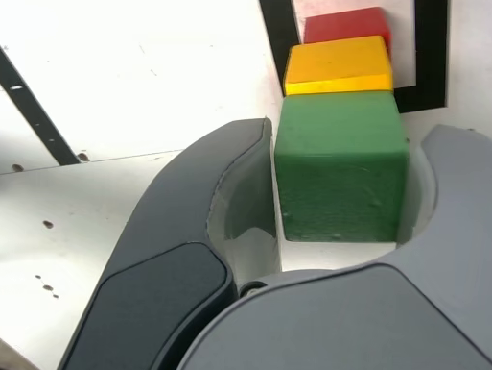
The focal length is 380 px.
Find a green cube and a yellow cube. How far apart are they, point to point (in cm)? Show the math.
Green cube: pixel (340, 166), depth ≈ 10.8 cm
Yellow cube: pixel (339, 65), depth ≈ 14.7 cm
Difference in the image plane ≈ 3.9 cm
Depth difference = 14.7 - 10.8 = 3.9 cm
Straight-line distance = √(difference in the image plane² + depth difference²) = √(3.9² + 3.9²) = 5.5 cm
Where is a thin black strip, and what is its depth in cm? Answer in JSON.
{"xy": [11, 86], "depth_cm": 25.5}
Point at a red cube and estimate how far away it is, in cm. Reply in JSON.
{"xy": [347, 25], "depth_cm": 18.5}
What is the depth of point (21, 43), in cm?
23.5
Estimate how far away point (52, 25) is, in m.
0.225
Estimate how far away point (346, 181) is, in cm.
11.0
